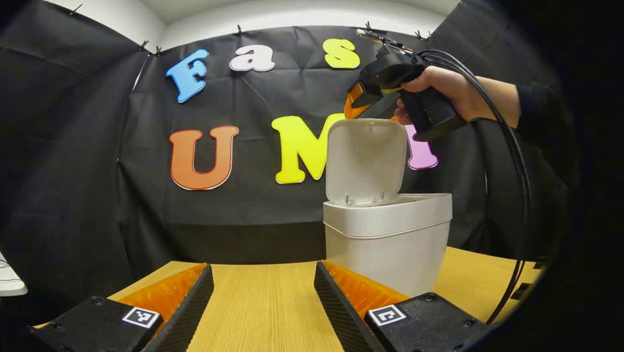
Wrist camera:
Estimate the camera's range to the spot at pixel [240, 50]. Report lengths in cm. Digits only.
82
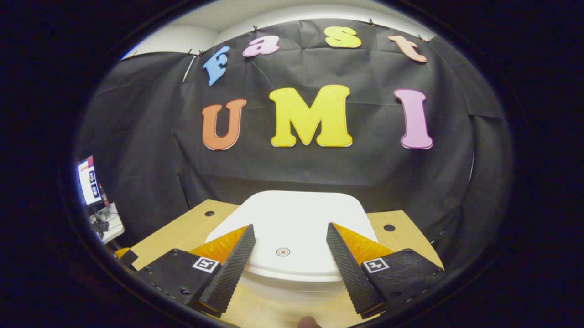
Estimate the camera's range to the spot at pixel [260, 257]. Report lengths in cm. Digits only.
11
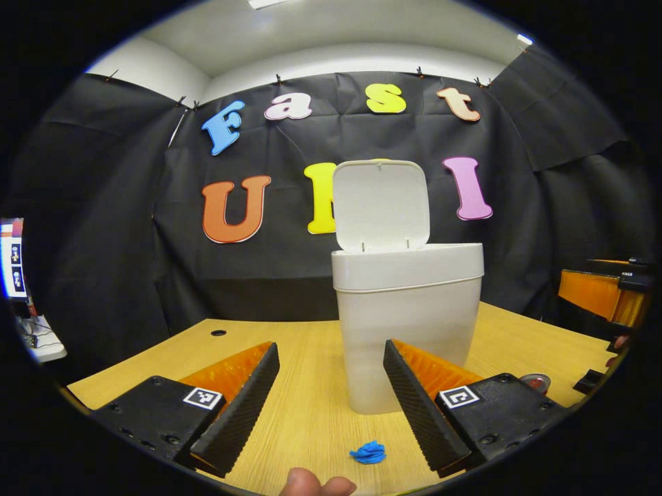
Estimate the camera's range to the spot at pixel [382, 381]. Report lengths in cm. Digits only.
22
